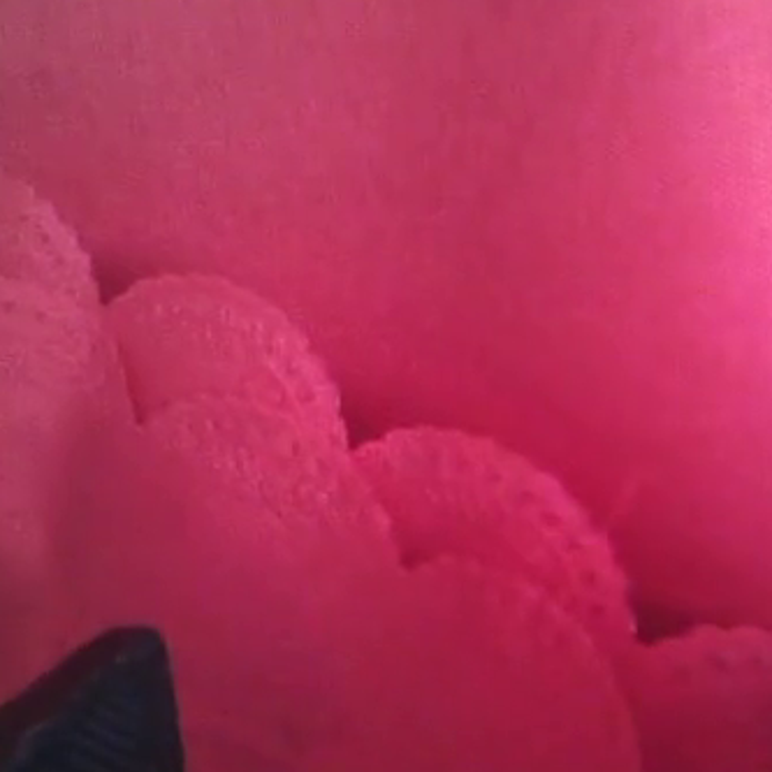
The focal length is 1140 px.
Query: How would you describe where the fabric at (307, 283) is, relative to the fingers, on all three gripper axes?
Result: left: 25 mm, up: 41 mm, forward: 19 mm
